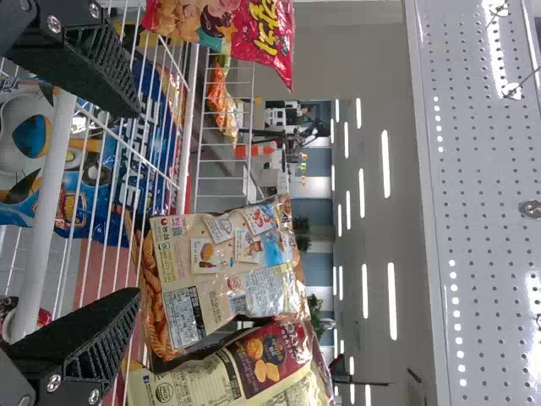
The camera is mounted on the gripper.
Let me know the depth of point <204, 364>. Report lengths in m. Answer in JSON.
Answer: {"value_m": 0.353}
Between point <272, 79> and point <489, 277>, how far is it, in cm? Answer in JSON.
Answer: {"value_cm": 208.5}
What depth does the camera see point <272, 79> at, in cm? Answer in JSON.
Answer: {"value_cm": 227.2}
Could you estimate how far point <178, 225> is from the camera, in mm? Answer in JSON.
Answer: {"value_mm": 376}
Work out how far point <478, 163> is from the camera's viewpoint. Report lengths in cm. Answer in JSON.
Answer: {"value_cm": 46.4}
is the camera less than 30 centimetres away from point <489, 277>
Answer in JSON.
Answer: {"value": false}
